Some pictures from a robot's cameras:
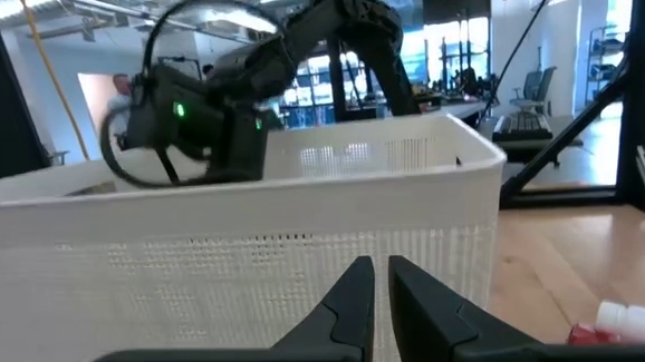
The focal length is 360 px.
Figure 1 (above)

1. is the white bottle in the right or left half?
right
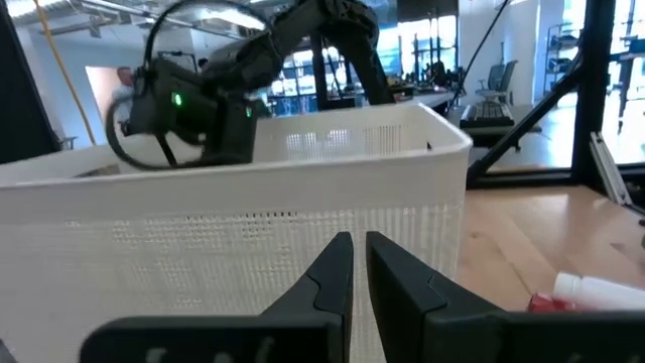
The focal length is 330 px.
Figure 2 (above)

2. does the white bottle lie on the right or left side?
right
